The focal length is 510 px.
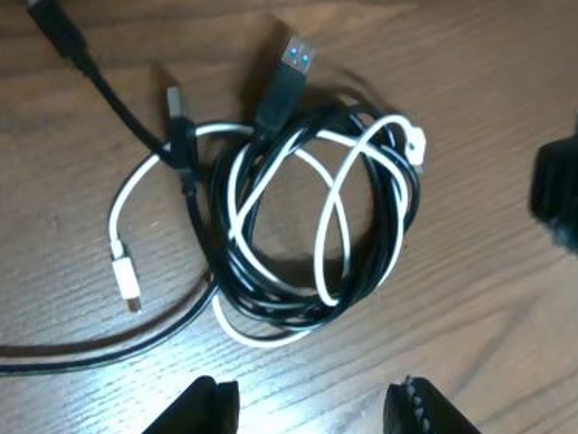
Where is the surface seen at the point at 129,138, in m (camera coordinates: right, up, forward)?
(-0.067, 0.033, 0.216)

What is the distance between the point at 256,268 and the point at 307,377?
70 mm

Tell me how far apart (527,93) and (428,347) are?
156 mm

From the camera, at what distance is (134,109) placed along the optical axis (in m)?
0.22

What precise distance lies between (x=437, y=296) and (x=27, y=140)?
0.21m

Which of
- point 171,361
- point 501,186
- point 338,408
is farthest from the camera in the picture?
point 501,186

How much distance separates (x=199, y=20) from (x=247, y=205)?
3.25 inches

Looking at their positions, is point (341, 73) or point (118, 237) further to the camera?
point (341, 73)

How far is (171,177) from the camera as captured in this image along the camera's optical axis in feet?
0.73

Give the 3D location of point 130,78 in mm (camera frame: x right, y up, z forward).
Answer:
(-66, 58, 214)

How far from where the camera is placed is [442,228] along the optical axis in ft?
0.89

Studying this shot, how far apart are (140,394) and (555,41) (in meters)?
0.29

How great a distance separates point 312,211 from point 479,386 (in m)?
0.15

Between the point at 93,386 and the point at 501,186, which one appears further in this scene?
the point at 501,186

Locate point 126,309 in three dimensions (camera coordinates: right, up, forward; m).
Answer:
(-0.070, -0.040, 0.221)

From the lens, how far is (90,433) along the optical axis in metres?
0.22

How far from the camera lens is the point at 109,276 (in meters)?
0.22

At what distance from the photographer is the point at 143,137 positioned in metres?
0.22

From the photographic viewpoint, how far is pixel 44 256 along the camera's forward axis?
209 mm

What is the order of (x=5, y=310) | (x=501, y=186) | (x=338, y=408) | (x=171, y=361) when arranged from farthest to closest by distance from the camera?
(x=501, y=186)
(x=338, y=408)
(x=171, y=361)
(x=5, y=310)

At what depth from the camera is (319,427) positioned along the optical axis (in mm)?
258

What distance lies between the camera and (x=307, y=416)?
0.836 ft

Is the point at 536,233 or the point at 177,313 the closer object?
the point at 177,313
